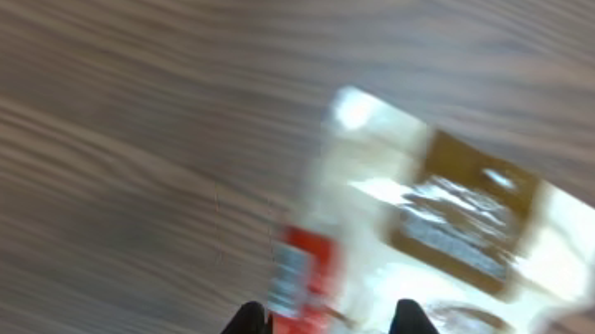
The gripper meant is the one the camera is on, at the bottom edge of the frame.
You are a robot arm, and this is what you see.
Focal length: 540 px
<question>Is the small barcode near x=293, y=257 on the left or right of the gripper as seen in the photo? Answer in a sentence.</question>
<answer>To center on the small barcode near x=293, y=257, the arm must translate left.</answer>
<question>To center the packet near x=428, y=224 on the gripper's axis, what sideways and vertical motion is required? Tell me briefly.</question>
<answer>You'd move 5.2 cm to the right and 7.9 cm down.</answer>
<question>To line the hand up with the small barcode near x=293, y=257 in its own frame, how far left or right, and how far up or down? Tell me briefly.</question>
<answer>You'd move 1.4 cm to the left and 9.6 cm down.</answer>
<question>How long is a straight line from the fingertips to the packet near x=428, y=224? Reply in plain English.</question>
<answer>Straight-line range from the fingertips to the packet near x=428, y=224: 17.3 cm.</answer>
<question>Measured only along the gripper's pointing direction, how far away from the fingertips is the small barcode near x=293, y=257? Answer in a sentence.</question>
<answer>The fingertips would draw even with the small barcode near x=293, y=257 after a forward move of 14.2 cm.</answer>
